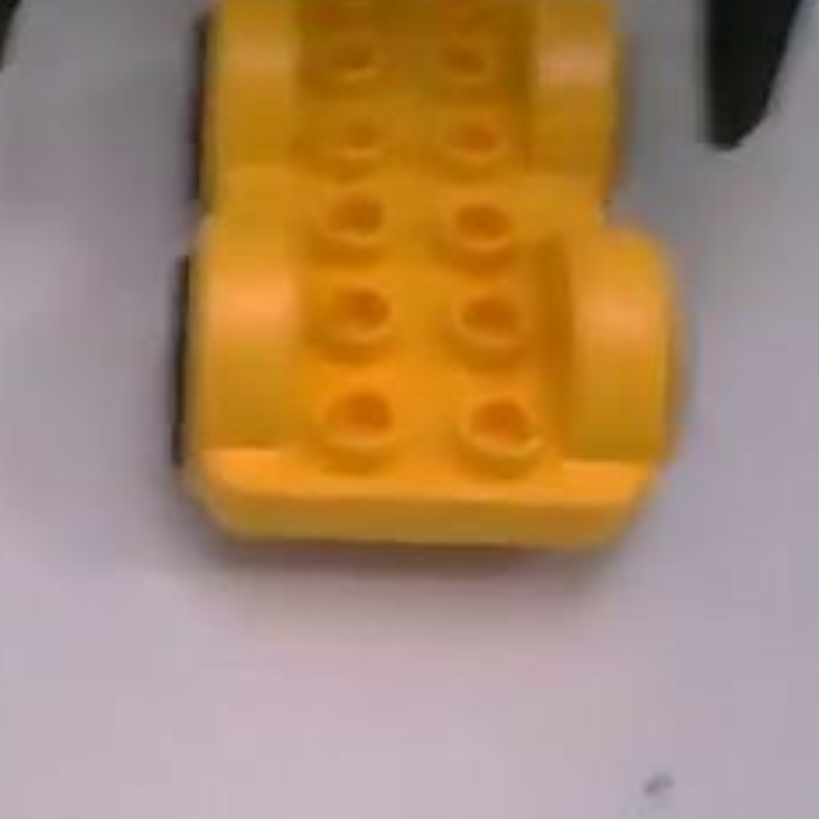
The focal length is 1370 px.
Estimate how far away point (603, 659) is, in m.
0.17
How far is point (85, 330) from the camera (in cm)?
19.3
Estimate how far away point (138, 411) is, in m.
0.18
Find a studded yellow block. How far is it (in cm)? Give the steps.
Pixel: (425, 348)
Edge pixels: (193, 252), (665, 268)
Size in pixels = √((665 − 193)² + (268 − 252)²) = 472 px
Real size ≈ 5.5 cm
Distance = focal length × real size / size in pixels = 1370 × 5.5 / 472 = 16.0 cm
